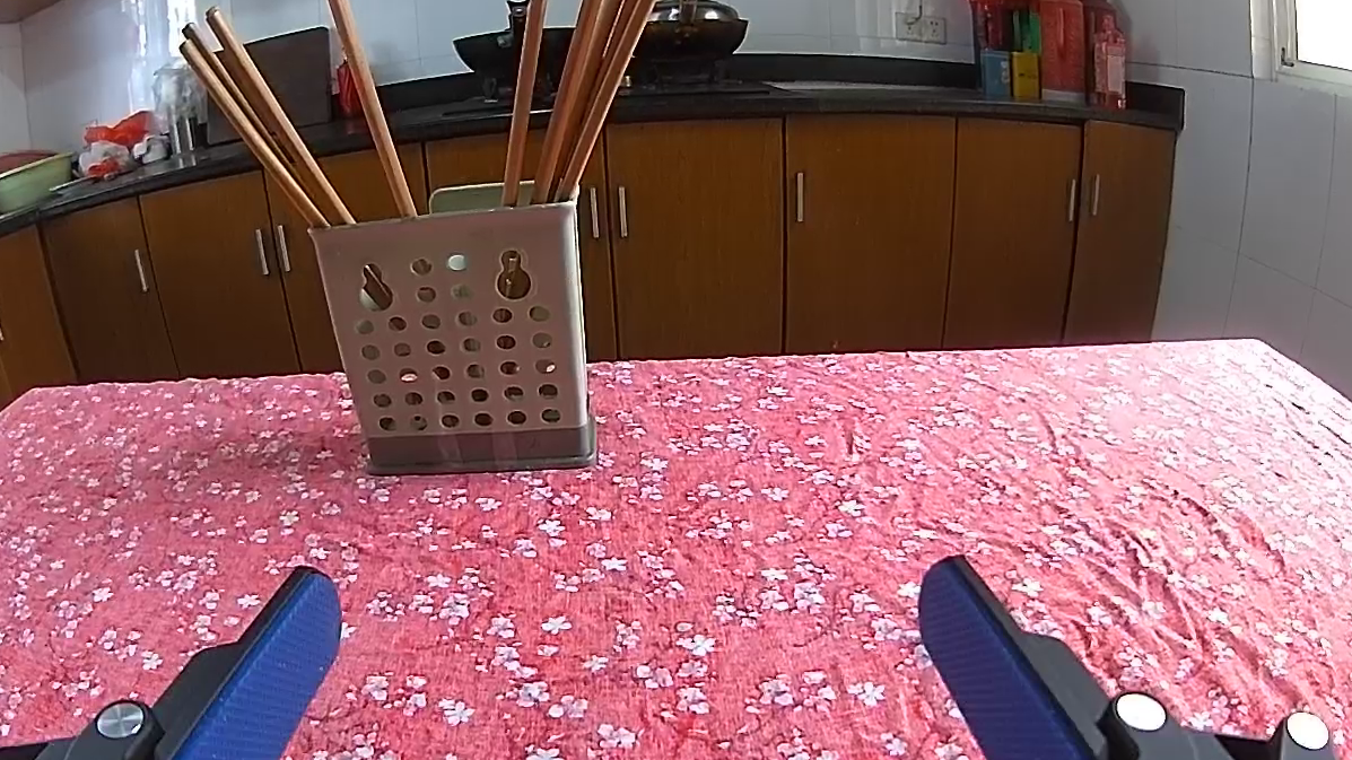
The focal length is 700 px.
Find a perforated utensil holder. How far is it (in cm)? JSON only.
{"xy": [453, 311], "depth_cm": 33.8}
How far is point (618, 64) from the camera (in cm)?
27.6
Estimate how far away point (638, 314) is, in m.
1.56
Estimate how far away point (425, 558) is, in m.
0.31
